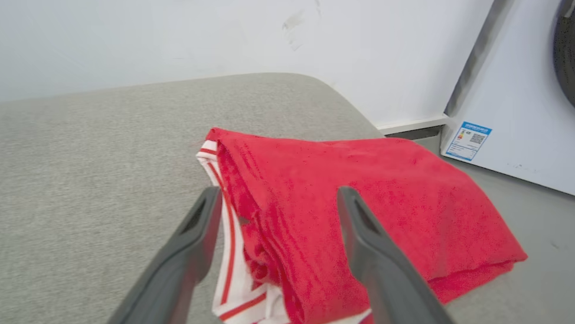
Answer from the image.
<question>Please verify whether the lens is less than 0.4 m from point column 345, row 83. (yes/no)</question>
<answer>no</answer>
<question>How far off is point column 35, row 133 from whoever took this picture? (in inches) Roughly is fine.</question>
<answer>11 in</answer>
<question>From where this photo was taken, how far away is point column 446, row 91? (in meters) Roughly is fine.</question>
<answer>0.86 m</answer>
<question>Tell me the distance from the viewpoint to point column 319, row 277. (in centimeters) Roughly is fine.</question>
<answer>15 cm</answer>
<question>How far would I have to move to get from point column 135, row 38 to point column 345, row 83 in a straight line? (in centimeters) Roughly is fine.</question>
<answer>46 cm</answer>
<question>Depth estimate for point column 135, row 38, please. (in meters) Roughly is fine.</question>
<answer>0.51 m</answer>
